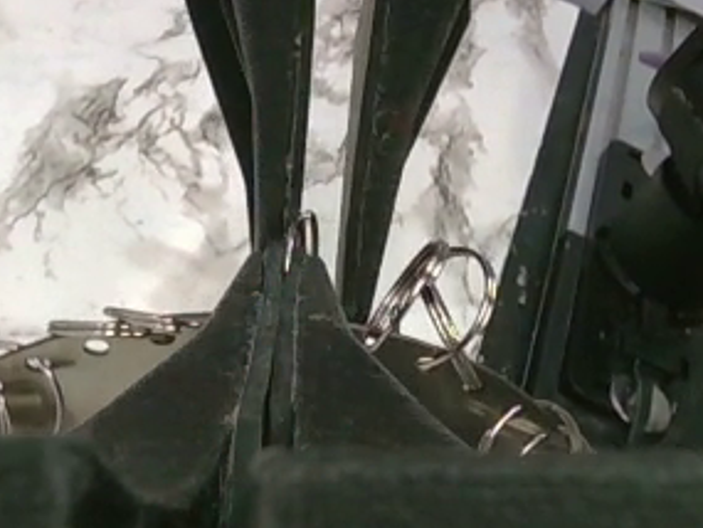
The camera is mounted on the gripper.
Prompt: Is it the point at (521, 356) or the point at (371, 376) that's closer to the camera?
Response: The point at (371, 376).

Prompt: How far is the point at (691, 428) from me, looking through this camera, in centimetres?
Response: 44.8cm.

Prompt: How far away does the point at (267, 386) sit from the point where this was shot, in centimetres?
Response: 9.6cm.

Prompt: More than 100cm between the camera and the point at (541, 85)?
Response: No.

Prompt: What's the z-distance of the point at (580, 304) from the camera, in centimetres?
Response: 47.2cm.

